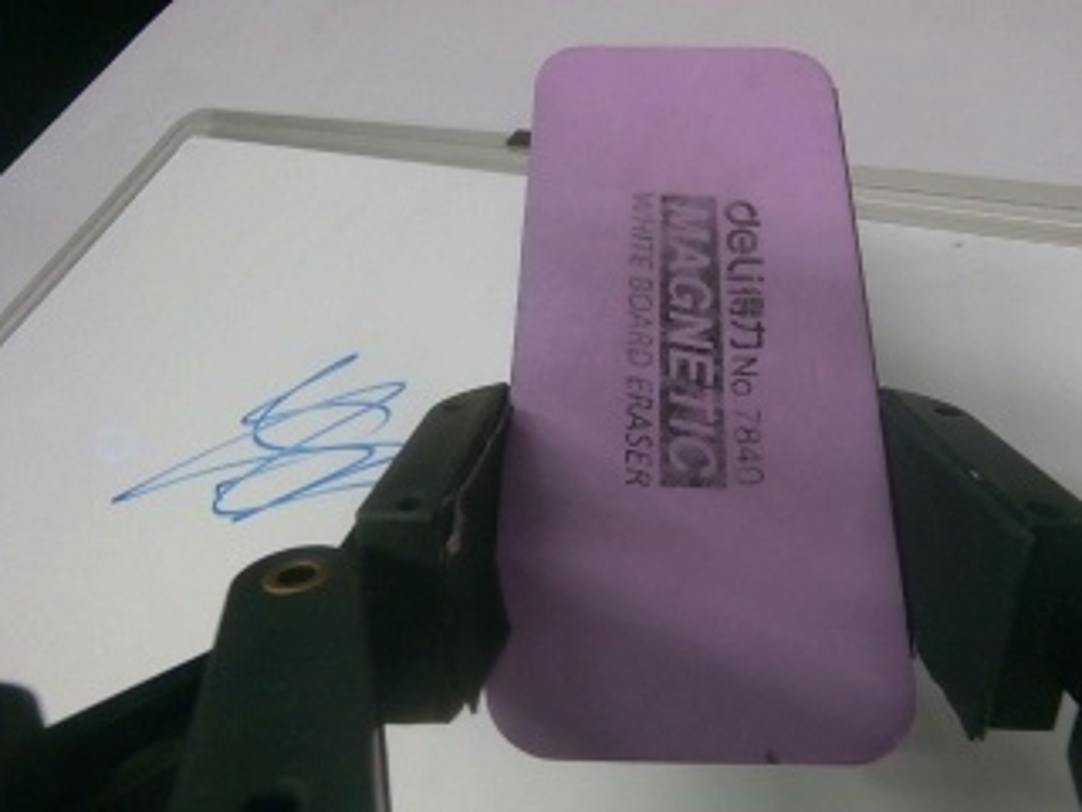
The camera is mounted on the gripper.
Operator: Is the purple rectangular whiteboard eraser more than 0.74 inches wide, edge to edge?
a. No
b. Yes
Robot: b
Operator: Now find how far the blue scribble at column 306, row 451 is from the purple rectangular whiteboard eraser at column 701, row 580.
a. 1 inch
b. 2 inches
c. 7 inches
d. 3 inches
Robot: c
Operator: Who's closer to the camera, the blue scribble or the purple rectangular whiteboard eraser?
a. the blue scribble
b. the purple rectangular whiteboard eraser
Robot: b
